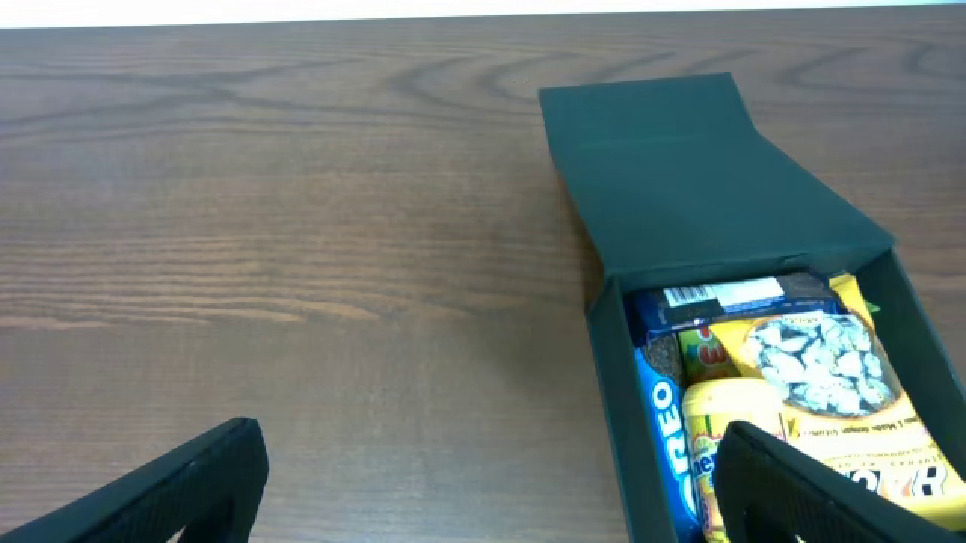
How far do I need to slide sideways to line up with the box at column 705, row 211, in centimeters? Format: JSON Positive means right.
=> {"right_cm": 16.6}
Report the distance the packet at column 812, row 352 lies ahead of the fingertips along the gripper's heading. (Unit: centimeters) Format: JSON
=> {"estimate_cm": 19.3}
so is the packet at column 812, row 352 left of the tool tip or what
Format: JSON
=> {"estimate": false}
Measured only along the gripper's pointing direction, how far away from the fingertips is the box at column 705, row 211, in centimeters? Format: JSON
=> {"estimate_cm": 28.2}
